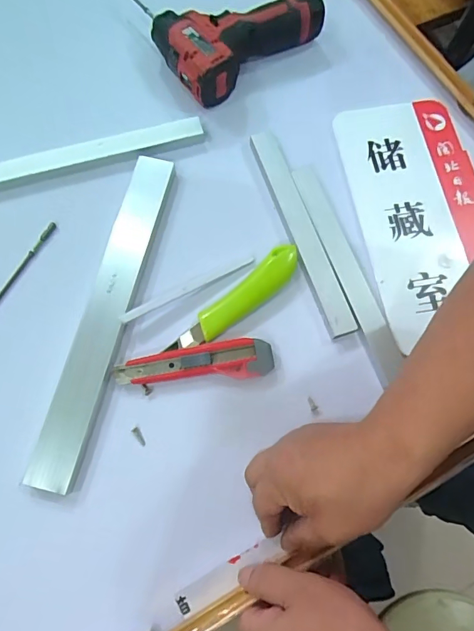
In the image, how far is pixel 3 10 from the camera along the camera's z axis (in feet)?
2.52

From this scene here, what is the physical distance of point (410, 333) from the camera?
41.9 cm

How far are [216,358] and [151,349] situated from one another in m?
0.07

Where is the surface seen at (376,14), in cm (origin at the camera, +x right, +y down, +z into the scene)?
(17.8, -38.6, 54.2)

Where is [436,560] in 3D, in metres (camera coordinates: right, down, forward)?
(0.507, 0.627, 1.062)

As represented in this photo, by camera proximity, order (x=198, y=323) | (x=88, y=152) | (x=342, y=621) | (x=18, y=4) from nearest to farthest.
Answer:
(x=342, y=621) < (x=198, y=323) < (x=88, y=152) < (x=18, y=4)

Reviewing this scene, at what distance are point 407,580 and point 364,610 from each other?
95.2cm

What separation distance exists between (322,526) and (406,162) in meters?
0.40

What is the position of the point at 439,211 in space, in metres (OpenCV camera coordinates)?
(0.220, -0.114, 0.459)

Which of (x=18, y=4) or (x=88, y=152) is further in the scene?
(x=18, y=4)

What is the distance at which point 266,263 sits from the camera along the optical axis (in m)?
0.43

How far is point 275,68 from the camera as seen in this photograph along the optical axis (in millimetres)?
517

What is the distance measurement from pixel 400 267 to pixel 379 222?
0.06m

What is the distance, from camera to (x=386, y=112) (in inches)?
19.72

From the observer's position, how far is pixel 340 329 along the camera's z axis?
0.42 meters

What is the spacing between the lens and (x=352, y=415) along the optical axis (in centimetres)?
39.2

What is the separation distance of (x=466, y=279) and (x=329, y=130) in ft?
0.90

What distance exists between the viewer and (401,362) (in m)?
0.41

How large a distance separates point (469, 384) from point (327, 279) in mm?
187

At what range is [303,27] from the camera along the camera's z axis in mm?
504

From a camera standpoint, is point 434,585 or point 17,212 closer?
point 17,212

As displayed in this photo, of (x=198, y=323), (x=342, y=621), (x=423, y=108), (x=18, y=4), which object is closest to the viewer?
(x=342, y=621)
